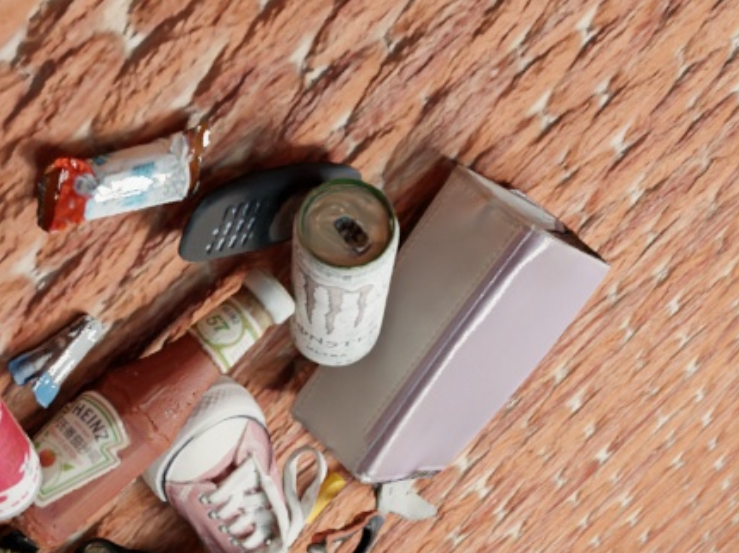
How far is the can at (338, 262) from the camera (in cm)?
92.1
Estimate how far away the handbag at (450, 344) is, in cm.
104.9
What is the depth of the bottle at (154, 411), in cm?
91.7
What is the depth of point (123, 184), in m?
0.79
